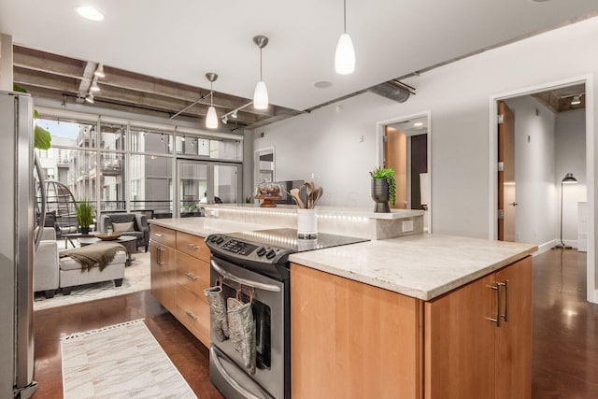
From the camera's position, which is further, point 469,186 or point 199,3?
point 469,186

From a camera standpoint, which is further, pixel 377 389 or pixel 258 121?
pixel 258 121

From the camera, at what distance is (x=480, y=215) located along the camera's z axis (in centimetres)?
374

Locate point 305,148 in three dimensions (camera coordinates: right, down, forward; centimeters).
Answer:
(13, -112, 642)

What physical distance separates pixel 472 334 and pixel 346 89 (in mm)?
3545

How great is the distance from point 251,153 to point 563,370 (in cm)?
749

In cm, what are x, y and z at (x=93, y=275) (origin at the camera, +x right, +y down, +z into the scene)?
(-252, 93, 362)

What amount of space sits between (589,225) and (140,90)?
6441 millimetres

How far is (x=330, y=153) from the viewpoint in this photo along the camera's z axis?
19.1 ft

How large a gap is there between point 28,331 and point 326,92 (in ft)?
12.7

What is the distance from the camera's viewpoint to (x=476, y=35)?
2.62 meters

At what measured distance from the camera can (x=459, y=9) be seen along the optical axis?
89.0 inches

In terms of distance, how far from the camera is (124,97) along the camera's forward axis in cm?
567

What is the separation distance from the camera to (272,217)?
2.60m

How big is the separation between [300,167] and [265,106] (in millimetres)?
3970

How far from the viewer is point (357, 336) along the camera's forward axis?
107 cm

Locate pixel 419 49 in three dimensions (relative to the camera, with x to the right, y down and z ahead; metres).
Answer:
(1.17, -1.47, 2.88)

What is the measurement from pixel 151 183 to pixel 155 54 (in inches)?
184

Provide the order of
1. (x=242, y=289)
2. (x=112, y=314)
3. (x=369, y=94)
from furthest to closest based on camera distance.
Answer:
(x=369, y=94), (x=112, y=314), (x=242, y=289)

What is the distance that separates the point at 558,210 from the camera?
6402 mm

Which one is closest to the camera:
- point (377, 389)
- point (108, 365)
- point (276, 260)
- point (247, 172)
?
point (377, 389)

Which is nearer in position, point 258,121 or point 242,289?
point 242,289

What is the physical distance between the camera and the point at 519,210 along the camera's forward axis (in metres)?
4.85
